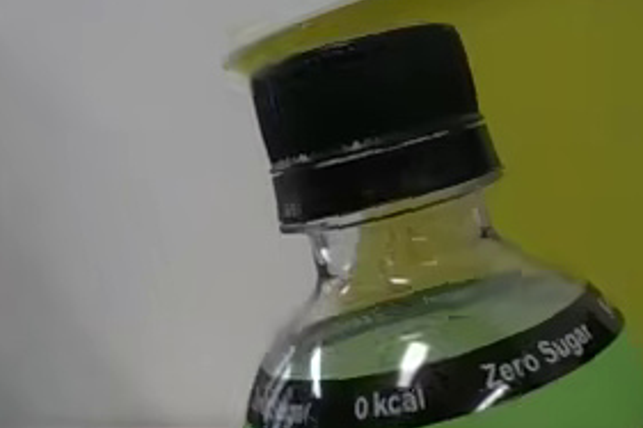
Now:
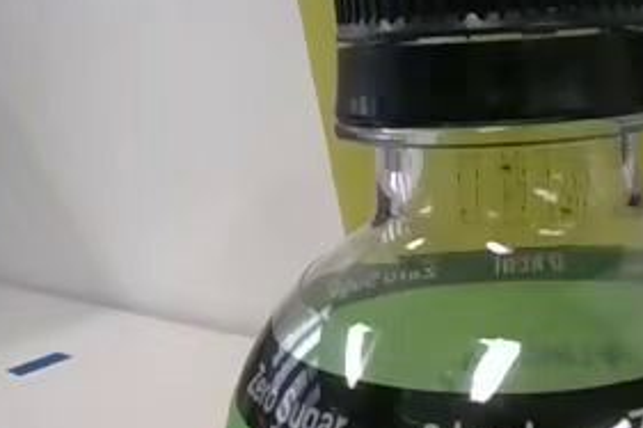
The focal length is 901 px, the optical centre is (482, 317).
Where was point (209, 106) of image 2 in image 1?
[211, 226]
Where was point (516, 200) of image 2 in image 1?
[404, 249]
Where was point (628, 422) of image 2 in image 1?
[480, 373]
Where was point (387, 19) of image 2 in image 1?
[299, 150]
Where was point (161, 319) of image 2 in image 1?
out of view
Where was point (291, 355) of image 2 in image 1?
[275, 378]
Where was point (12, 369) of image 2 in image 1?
out of view
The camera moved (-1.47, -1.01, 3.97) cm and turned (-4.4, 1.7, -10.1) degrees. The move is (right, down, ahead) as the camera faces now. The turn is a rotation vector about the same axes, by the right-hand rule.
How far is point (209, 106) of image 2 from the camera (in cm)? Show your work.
In image 1: (211, 226)
Lens distortion: small
With the camera's turn undone = (211, 226) rotated by (4.4, -1.7, 10.1) degrees = (205, 105)
Disparity in x = 205 - 209 = -4 px, too small to triangulate
Estimated depth: about 56.5 cm
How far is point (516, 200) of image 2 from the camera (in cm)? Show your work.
In image 1: (404, 249)
Lens distortion: small
With the camera's turn undone = (404, 249) rotated by (4.4, -1.7, 10.1) degrees = (396, 164)
Disparity in x = 396 - 516 = -120 px
Pixels from centre = 396 - 482 = -86 px
Depth = (focal length * move right - pixels from centre * move ahead) / disparity = (901 * (-1.47) - (-86) * 3.97) / (-120) = (-1324.47 - (-341.42)) / (-120) = -983.05 / (-120) = 8.2 cm
